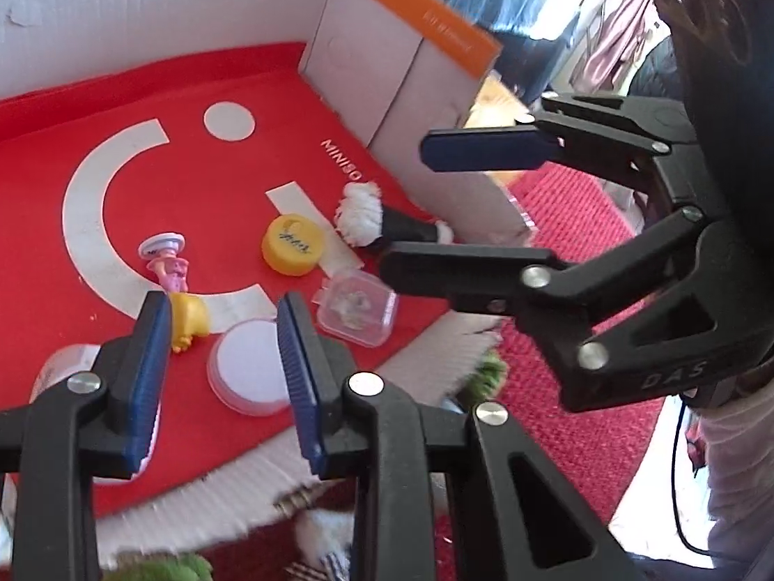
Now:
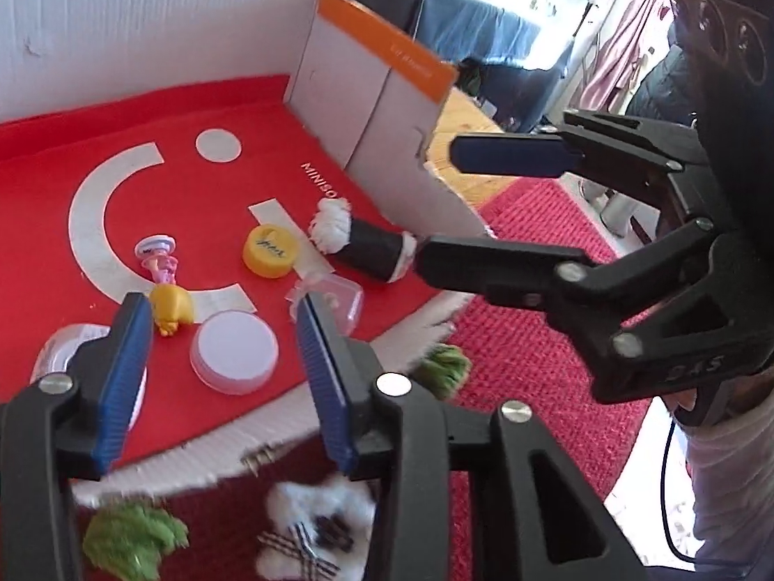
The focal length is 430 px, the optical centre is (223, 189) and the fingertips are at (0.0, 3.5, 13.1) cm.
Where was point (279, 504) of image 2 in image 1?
[308, 533]
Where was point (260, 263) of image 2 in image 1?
[283, 261]
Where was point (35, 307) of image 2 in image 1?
[28, 319]
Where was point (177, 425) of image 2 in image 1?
[197, 454]
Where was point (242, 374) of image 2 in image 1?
[268, 394]
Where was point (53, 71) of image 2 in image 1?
[40, 43]
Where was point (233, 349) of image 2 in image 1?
[256, 364]
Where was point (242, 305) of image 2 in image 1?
[264, 311]
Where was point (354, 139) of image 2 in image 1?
[379, 115]
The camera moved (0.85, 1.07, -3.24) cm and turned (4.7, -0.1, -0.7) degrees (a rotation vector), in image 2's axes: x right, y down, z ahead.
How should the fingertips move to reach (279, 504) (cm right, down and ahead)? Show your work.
Same point in image 1: (308, 533)
Lens distortion: too large to triangulate
Estimated depth ≈ 14.7 cm
Right of the camera ≈ 2.4 cm
Down from the camera ≈ 13.5 cm
From the fingertips = (right, down, depth) - fingertips = (2.4, 13.5, 14.7) - (0.0, 3.5, 13.1) = (2.4, 10.0, 1.6) cm
Between the fingers? no
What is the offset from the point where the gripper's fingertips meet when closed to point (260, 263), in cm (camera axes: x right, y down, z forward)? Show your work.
Same point in image 1: (283, 261)
Lens distortion: small
With the camera's turn undone = (283, 261) rotated by (-4.7, 0.1, 0.7) degrees = (284, 299)
Shift in y = 299 - 263 = 36 px
Pixels from centre = 299 - 189 = 110 px
Depth = (focal length * move down - pixels from centre * move ahead) / shift = (430 * 1.07 - 110 * (-3.24)) / 36 = (460.1 - (-356.4)) / 36 = 816.5 / 36 = 22.7 cm
Right of the camera = (x - centre x) * depth / focal length = (260 - 223) * 22.7 / 430 = 2.0 cm
Down from the camera = (y - centre y) * depth / focal length = (263 - 189) * 22.7 / 430 = 3.9 cm
From the fingertips = (right, down, depth) - fingertips = (2.0, 3.9, 22.7) - (0.0, 3.5, 13.1) = (2.0, 0.4, 9.6) cm
Between the fingers? no
